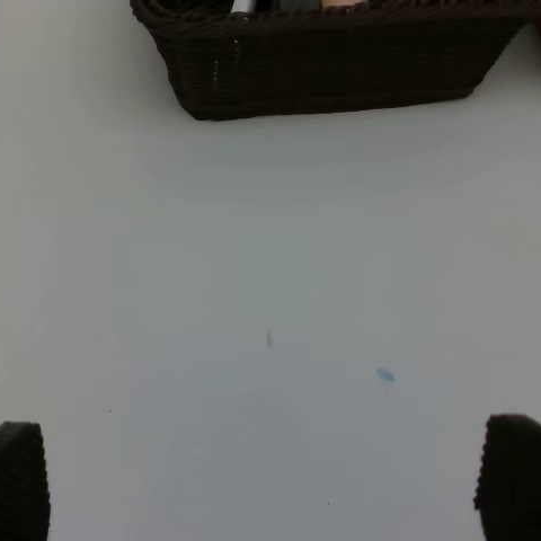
TCP centering move for the dark brown basket at (x=393, y=53): Right: 10.6 cm and up: 2.9 cm
gripper approach distance the dark brown basket at (x=393, y=53): 40.9 cm
